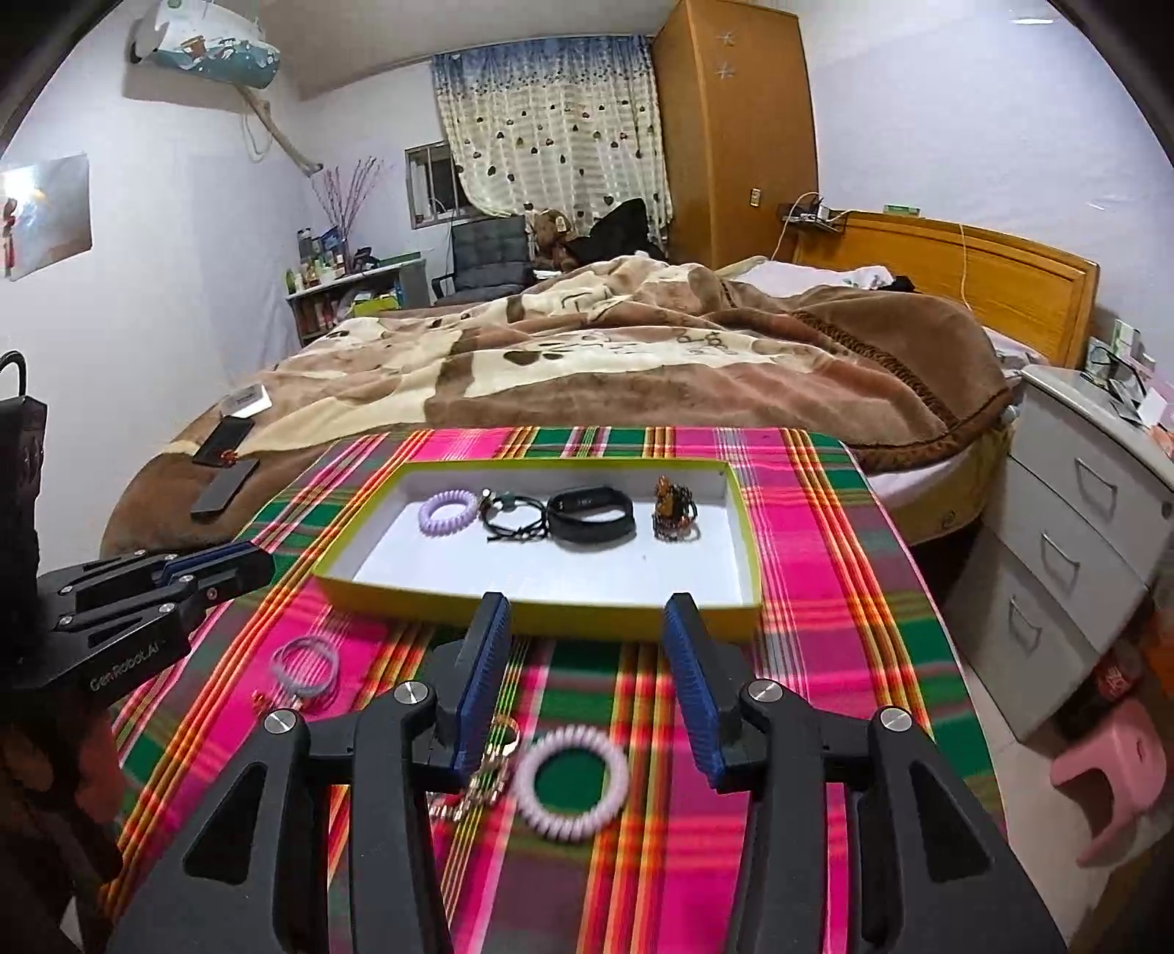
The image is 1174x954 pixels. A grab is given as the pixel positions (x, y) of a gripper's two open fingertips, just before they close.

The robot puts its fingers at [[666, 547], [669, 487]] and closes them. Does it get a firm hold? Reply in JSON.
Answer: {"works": false, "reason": "blocked"}

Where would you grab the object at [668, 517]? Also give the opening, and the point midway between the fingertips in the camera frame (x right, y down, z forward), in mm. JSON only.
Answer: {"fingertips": [[630, 531], [706, 499]], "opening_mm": 70, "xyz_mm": [64, 16, 328]}

